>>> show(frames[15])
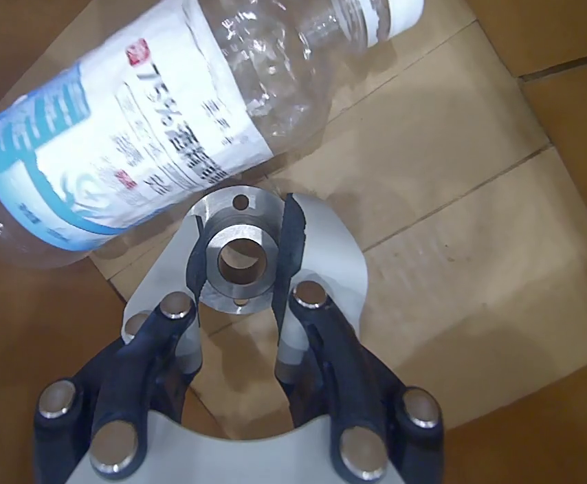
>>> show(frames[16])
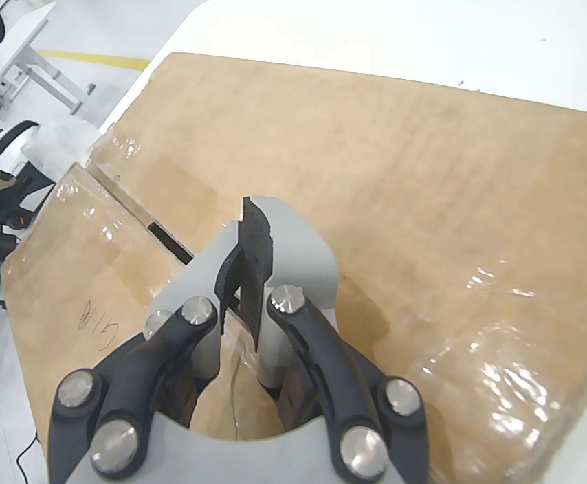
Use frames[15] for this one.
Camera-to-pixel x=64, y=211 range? 9.7 centimeters.
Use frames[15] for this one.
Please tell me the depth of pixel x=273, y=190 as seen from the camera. 15.7 centimeters.
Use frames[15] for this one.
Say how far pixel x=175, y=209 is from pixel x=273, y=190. 5.0 centimeters.
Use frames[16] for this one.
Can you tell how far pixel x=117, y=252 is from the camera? 18.0 centimeters.
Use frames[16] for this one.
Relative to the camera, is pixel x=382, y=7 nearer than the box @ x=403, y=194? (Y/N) N.
